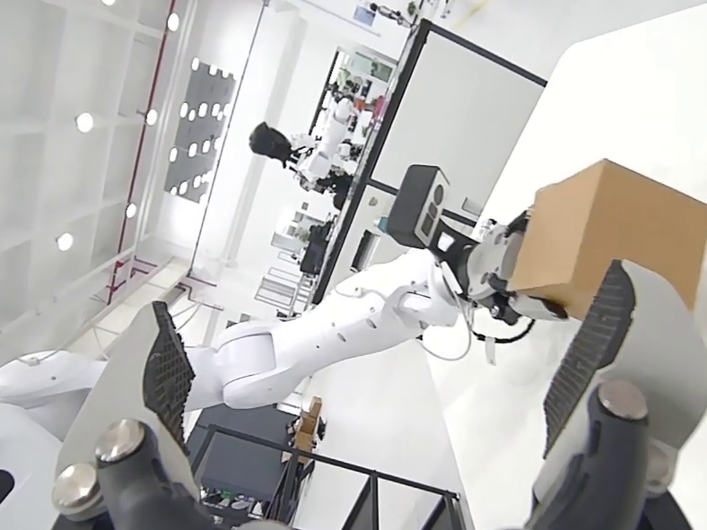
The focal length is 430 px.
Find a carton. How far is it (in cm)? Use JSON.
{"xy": [613, 235], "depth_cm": 24.3}
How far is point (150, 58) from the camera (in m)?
5.645
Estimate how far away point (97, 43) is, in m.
4.821
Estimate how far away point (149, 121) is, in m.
5.862
